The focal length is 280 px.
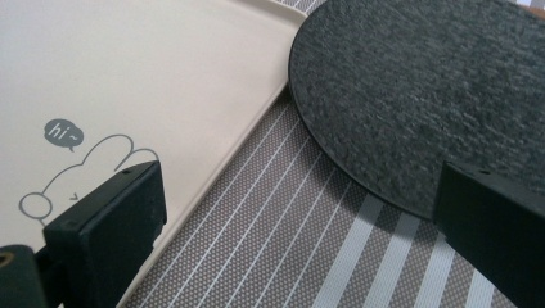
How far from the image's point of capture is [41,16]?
0.803 feet

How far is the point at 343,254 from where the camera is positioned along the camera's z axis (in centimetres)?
16.0

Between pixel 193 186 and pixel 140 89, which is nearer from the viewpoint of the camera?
pixel 193 186

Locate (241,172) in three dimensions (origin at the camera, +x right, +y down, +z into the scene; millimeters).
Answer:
(-20, 12, 182)

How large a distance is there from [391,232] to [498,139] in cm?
9.8

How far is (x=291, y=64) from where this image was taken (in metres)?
0.192

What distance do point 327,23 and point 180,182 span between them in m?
0.160

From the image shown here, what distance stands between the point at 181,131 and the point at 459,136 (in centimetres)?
18.8

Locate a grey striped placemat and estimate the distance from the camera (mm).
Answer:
(289, 250), 161 mm

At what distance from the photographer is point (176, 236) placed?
16.3 cm

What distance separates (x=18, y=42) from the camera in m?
0.230

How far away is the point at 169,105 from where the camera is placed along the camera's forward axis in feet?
0.672

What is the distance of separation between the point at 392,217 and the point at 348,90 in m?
0.088

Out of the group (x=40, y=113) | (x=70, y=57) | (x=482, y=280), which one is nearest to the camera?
(x=482, y=280)

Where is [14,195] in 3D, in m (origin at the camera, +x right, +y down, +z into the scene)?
(-0.160, 0.026, 0.173)

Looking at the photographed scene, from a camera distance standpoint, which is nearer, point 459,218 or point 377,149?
point 459,218

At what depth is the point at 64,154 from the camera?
0.609 ft

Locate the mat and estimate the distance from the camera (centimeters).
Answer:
(437, 82), 20.3 centimeters

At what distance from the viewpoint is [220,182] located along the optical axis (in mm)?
179
